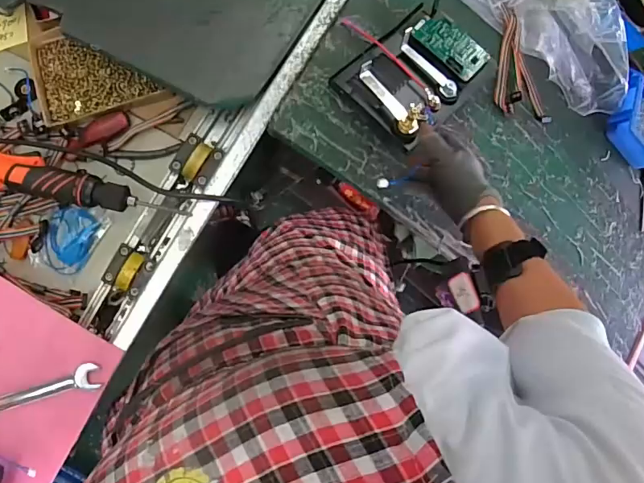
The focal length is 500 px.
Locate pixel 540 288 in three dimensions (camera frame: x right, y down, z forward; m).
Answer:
(0.200, 0.035, 0.415)

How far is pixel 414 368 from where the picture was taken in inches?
9.55

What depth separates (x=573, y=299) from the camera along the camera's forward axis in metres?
0.419

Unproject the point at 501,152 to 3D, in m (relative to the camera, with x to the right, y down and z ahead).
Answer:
(0.251, -0.124, 0.646)

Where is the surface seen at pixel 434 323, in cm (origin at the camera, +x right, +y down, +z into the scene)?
(6.6, 4.4, 27.8)

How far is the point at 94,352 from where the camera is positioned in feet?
1.666

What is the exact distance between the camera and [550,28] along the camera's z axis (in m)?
0.642

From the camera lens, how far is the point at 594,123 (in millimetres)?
705

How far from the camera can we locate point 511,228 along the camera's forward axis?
456 mm

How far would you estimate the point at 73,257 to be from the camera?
572 millimetres

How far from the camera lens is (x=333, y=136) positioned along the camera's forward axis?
58.1 cm

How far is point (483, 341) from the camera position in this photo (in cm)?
29.2

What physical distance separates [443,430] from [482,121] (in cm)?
51.9
